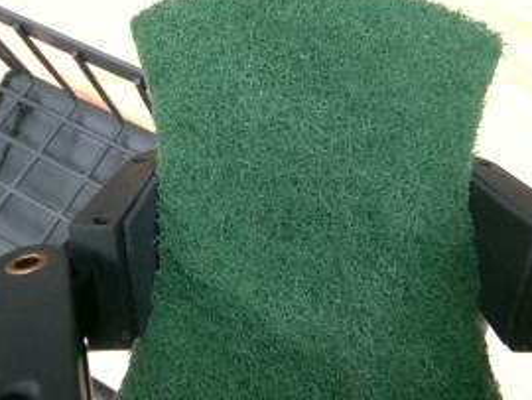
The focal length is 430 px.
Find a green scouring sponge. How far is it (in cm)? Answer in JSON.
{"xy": [320, 77], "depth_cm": 7.0}
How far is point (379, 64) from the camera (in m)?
0.07
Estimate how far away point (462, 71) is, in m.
0.07
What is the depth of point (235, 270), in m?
0.07
